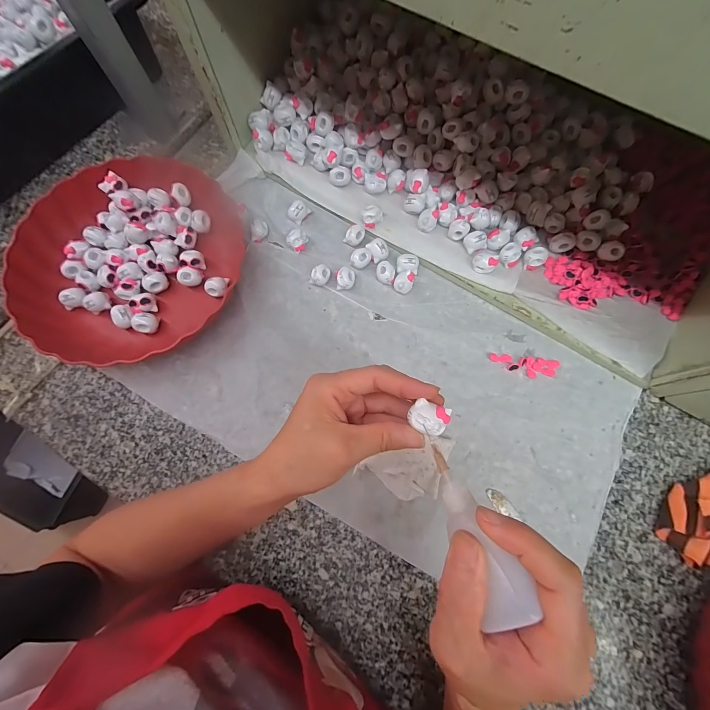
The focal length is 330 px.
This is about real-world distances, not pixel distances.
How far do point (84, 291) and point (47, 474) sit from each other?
1084mm

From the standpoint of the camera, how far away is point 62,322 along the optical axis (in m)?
0.373

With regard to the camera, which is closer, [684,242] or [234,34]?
[234,34]

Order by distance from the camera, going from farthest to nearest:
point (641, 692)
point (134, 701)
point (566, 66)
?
point (641, 692) > point (566, 66) > point (134, 701)

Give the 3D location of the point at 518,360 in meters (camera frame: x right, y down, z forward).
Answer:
(0.182, 0.006, 0.369)

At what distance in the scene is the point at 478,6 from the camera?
6.72 inches

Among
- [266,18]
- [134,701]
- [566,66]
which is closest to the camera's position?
[134,701]

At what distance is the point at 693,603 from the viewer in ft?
1.022

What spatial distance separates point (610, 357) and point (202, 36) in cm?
52.2

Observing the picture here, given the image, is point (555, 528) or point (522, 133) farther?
point (522, 133)

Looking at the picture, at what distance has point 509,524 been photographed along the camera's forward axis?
156 mm

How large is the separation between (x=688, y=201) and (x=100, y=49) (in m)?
0.681

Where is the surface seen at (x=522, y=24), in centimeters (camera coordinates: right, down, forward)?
(8.5, -16.7, 16.7)

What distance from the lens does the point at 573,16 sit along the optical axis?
0.155 metres

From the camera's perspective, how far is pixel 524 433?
0.348m

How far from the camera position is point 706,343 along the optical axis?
31.6 cm

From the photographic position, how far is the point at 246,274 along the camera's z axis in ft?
1.297

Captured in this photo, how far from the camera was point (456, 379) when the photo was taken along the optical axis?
0.365 metres

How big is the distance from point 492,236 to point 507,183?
0.062 m

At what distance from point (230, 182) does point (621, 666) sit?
0.644 m

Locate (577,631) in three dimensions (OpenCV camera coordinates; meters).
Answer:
(0.094, 0.116, 0.140)

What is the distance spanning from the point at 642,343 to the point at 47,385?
655 millimetres

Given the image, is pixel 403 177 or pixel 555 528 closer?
pixel 555 528
